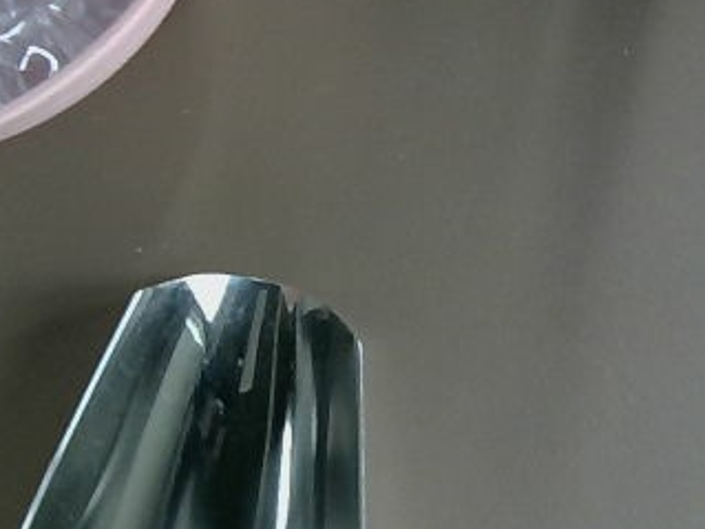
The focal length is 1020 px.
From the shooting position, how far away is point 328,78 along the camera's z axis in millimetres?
332

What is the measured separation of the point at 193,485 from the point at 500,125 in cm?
14.6

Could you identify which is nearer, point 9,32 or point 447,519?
point 9,32

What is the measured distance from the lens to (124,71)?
33.1 cm

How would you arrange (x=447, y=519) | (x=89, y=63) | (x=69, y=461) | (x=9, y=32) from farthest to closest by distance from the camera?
(x=447, y=519) > (x=69, y=461) > (x=9, y=32) > (x=89, y=63)

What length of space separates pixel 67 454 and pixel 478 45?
179 mm

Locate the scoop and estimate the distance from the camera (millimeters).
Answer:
(195, 519), 298 millimeters

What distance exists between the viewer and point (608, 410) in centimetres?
32.5

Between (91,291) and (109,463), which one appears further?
(91,291)

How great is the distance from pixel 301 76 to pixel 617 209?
0.367 ft

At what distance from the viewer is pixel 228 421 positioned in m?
0.305

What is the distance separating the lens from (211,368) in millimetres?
309

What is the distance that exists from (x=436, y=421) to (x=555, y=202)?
0.079 m

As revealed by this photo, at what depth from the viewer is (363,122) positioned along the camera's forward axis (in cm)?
33.1

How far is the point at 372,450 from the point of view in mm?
323

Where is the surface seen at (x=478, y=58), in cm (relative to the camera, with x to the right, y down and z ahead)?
(4.2, -6.8, 33.3)

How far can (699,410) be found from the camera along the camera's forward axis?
32.5 cm

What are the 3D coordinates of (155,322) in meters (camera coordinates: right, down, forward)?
(-0.059, 0.017, 0.310)
